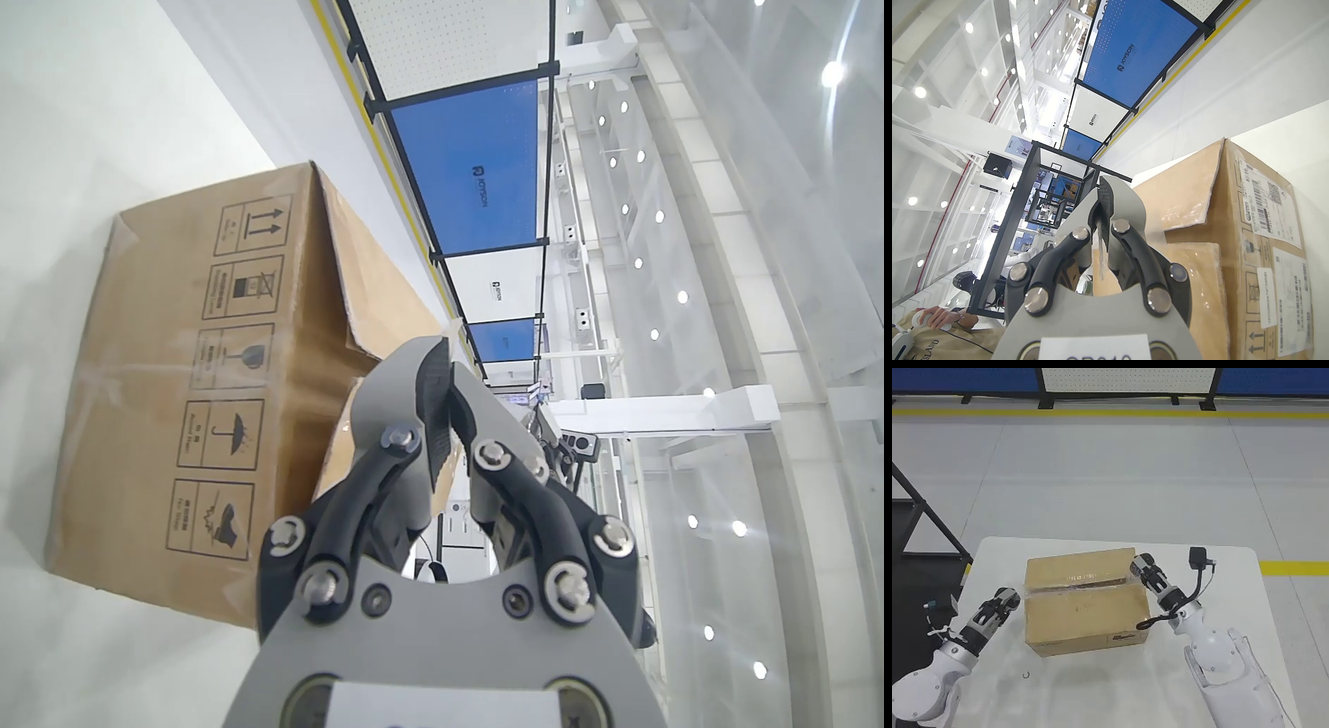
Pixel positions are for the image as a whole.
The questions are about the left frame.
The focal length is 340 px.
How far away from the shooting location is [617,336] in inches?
242.75

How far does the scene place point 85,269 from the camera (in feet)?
0.687

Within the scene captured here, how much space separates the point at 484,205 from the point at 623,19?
568.7 centimetres

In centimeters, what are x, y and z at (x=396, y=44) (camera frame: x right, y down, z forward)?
(-25.3, -176.0, 175.9)

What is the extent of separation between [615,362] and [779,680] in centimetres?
483.6

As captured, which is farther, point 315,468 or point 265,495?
point 315,468

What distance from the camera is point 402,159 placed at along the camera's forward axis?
2430mm

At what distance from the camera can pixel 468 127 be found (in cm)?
217.6

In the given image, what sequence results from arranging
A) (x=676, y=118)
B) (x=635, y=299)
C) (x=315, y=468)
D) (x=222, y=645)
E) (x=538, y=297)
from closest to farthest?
(x=315, y=468)
(x=222, y=645)
(x=538, y=297)
(x=676, y=118)
(x=635, y=299)

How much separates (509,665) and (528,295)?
13.456 feet

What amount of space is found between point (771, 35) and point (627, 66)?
7.204ft

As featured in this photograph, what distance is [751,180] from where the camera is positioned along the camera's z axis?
411.1 centimetres

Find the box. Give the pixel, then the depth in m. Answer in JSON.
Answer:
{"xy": [201, 360], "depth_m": 0.175}

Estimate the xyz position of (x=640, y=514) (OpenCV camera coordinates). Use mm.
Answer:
(3373, 2579, 5563)

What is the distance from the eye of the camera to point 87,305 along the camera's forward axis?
0.691 ft

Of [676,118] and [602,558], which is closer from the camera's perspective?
[602,558]

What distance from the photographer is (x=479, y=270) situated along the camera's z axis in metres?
3.580

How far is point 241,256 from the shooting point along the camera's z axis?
18.6 centimetres
